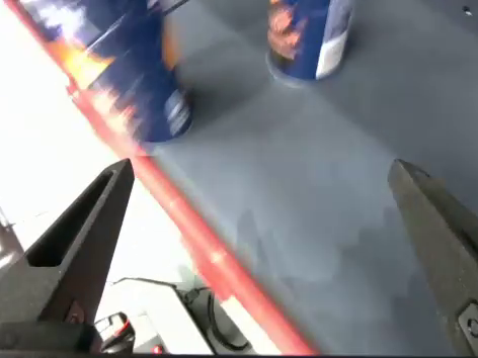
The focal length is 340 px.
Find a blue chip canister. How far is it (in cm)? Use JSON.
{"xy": [308, 21], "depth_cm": 23.7}
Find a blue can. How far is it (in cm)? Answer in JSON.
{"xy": [109, 46], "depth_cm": 17.9}
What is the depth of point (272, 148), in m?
0.27
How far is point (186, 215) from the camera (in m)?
0.26
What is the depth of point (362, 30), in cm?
32.0
